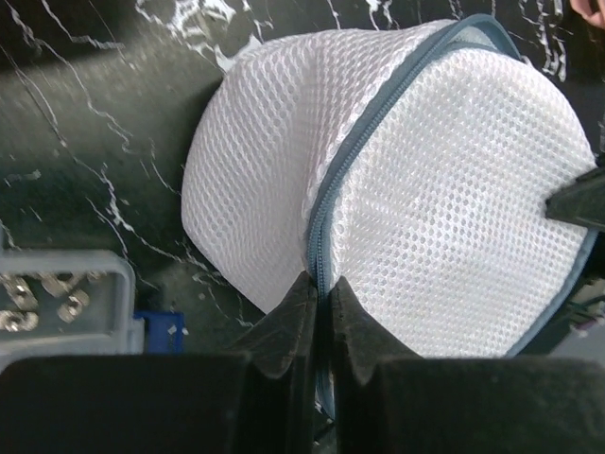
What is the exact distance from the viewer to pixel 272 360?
73mm

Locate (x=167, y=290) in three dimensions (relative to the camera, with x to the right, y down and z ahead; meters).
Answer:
(-0.072, 0.034, 0.224)

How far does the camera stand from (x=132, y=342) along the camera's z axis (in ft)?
0.615

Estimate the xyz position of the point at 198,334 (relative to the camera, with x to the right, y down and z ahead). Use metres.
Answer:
(-0.058, 0.061, 0.237)

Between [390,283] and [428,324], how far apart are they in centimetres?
3.3

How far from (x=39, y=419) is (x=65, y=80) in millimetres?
195

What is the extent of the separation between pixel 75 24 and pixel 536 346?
457mm

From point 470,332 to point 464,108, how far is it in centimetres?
10.3

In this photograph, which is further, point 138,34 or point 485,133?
point 138,34

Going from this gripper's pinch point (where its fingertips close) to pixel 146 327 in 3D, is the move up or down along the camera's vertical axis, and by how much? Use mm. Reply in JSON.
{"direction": "down", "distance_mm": 29}

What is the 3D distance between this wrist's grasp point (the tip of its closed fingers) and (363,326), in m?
0.057

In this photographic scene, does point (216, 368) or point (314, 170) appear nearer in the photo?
point (216, 368)

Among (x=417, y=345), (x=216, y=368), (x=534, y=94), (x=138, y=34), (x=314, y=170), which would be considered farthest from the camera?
(x=138, y=34)

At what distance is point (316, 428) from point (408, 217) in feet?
0.688

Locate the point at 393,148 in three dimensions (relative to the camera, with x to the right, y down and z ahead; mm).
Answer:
(30, -26, 132)

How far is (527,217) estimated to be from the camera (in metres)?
0.176

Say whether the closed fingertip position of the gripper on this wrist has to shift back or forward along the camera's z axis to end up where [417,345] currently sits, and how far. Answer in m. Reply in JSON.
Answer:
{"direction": "forward", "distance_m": 0.025}

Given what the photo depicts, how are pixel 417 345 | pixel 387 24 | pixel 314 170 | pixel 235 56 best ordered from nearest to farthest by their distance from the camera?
1. pixel 314 170
2. pixel 417 345
3. pixel 235 56
4. pixel 387 24

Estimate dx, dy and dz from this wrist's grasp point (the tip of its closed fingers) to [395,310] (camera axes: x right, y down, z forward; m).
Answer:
(0.030, 0.014, 0.013)

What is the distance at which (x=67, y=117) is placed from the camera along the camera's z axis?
19.0cm

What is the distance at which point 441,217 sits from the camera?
15.6 centimetres

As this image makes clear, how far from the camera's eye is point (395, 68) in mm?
119

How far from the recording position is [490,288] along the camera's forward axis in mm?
179

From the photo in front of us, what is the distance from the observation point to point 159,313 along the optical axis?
0.649ft

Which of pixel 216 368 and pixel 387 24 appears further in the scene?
pixel 387 24

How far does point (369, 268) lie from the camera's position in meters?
0.148

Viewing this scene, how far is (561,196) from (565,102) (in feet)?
0.136
